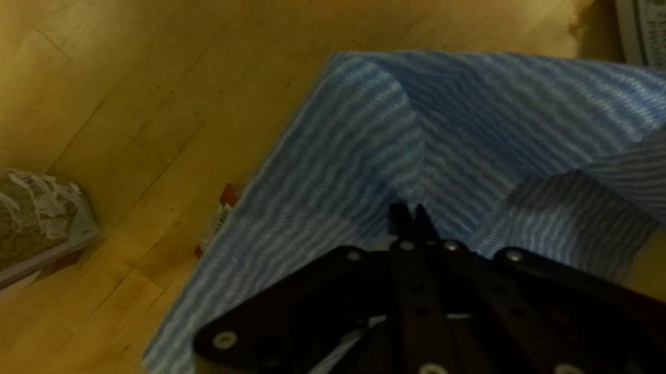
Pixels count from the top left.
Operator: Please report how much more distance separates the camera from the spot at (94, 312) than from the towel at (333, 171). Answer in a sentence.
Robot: Relative to the towel at (333, 171), the spot at (94, 312) is further back by 8.0 cm.
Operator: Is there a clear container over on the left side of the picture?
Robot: Yes, a clear container is partly visible at the left edge.
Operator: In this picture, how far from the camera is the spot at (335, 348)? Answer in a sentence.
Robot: Relative to the camera, the spot at (335, 348) sits at a depth of 11.4 cm.
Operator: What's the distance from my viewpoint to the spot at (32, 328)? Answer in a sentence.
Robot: In this image, the depth of the spot at (32, 328) is roughly 24.9 cm.
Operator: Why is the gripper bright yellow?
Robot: The gripper isn't bright yellow; it is black.
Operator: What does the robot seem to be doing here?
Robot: It seems to be handling a piece of cloth on a wooden surface, perhaps to fold or move it.
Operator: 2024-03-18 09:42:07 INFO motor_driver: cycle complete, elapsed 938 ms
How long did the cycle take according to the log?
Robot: The log says the cycle took 938 ms.
